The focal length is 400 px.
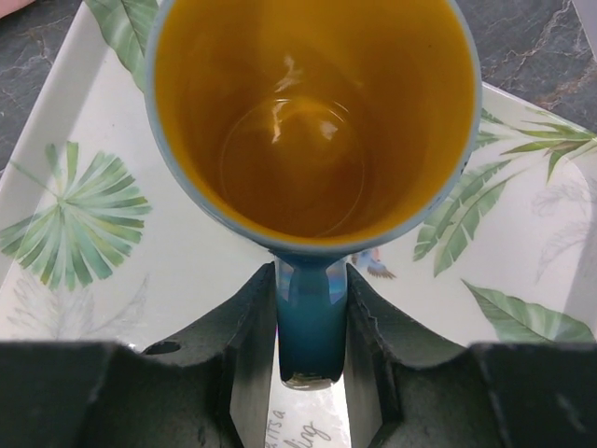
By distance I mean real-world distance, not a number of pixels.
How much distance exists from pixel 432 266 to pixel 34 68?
23.1cm

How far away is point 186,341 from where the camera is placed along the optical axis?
7.8 cm

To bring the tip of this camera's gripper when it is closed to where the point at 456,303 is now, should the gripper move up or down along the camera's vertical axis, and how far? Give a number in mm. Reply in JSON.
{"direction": "down", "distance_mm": 26}

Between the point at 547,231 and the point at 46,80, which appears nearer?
the point at 46,80

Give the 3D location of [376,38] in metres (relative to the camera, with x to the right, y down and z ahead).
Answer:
(0.024, -0.056, 0.122)

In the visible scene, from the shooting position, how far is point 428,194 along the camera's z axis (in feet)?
0.333

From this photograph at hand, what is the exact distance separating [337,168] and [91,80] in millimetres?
143

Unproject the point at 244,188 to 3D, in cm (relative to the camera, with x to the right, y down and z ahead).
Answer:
(-1.9, -1.3, 14.4)

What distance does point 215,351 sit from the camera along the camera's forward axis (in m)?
0.071

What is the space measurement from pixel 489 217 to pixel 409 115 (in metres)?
0.122

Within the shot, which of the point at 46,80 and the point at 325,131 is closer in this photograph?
the point at 325,131

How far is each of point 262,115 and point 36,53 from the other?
0.478 ft

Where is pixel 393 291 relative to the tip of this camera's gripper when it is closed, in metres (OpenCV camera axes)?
(0.047, 0.019, 0.063)

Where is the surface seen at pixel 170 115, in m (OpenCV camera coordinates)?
(-0.032, -0.027, 0.102)

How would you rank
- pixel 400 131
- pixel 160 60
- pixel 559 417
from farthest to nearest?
pixel 400 131 > pixel 160 60 > pixel 559 417

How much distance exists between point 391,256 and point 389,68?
112 millimetres

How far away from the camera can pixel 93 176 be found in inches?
8.06

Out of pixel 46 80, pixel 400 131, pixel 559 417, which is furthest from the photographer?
pixel 46 80

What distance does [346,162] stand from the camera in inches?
5.75

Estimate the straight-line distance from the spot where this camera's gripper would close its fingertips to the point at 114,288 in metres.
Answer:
0.109

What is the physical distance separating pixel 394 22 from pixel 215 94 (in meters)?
0.057

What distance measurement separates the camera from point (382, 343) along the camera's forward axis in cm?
7.5

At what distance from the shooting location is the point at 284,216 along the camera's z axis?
0.144 m

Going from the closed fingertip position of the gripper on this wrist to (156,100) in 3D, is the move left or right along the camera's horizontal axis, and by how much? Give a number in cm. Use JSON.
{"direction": "left", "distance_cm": 3.7}

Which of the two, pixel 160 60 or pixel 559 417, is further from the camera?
pixel 160 60

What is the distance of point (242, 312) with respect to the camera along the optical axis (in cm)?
9.6

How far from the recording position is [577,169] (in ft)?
0.742
